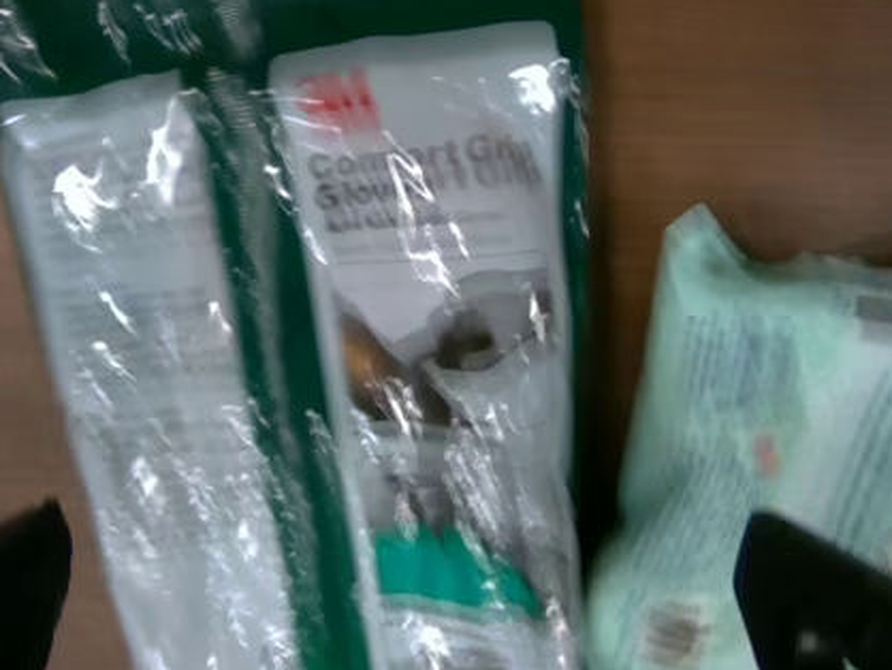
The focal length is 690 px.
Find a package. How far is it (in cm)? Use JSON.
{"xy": [368, 291], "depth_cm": 16.0}
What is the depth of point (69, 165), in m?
0.17
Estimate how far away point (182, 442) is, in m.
0.19
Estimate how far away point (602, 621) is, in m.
0.17
